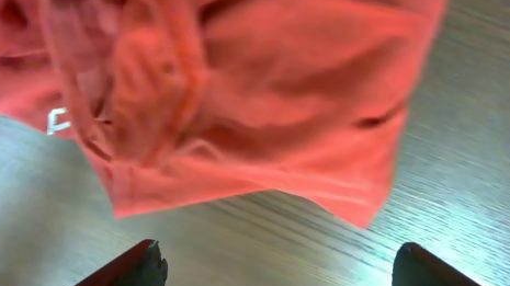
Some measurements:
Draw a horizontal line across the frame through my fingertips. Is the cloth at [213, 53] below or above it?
above
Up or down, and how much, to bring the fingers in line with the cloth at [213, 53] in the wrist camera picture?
2 centimeters up
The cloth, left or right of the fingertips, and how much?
4 centimeters to the left
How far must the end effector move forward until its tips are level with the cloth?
approx. 14 centimeters
